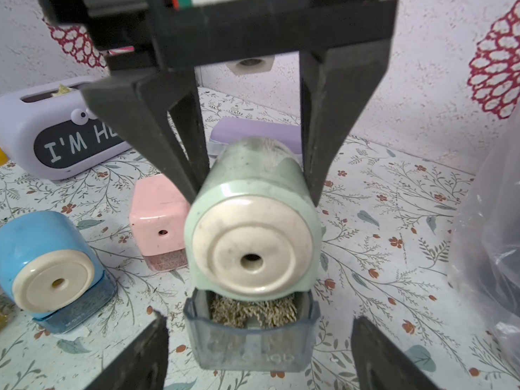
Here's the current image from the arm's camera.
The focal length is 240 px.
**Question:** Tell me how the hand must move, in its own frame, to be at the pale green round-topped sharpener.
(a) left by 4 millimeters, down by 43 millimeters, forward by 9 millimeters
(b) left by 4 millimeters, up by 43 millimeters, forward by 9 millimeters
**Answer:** b

